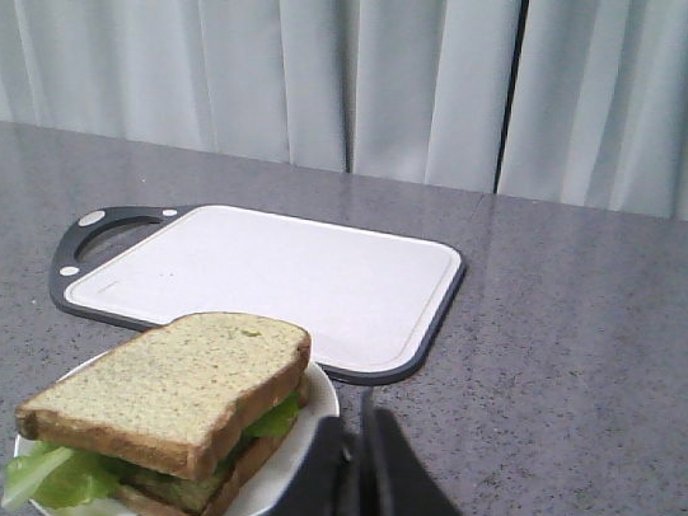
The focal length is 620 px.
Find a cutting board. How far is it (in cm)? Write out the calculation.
Location: (370, 292)
Edges: (58, 251), (441, 321)
Apparent size = √((441 - 58)² + (321 - 251)²) = 389 px
True size ≈ 35.8 cm
Distance = focal length × true size / apparent size = 620 × 35.8 / 389 = 57.1 cm
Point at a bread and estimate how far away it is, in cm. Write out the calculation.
Location: (213, 369)
Edges: (95, 451), (300, 328)
Apparent size = √((300 - 95)² + (451 - 328)²) = 239 px
True size ≈ 13.7 cm
Distance = focal length × true size / apparent size = 620 × 13.7 / 239 = 35.5 cm
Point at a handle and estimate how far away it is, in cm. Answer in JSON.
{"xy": [68, 267], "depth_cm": 56.6}
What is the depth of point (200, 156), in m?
0.882
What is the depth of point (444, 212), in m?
0.726
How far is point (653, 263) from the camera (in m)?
0.623
